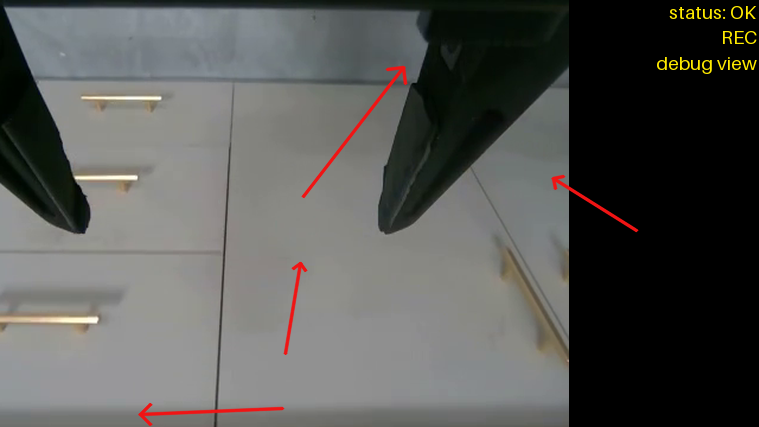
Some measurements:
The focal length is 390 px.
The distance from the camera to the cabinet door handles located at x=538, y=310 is 18.2in.
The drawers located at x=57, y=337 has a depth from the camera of 16.0in.
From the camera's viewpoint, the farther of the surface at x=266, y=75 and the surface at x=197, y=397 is the surface at x=266, y=75.
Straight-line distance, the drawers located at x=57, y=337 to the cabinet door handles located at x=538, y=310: 21.2in.
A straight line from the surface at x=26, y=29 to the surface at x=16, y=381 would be 28.3in long.
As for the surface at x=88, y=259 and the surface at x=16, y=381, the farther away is the surface at x=88, y=259.
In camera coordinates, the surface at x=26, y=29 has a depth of 29.9in.
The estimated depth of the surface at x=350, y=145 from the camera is 26.7in.
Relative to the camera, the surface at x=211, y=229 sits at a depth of 20.5in.
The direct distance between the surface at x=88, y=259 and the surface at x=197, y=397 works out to 9.1in.
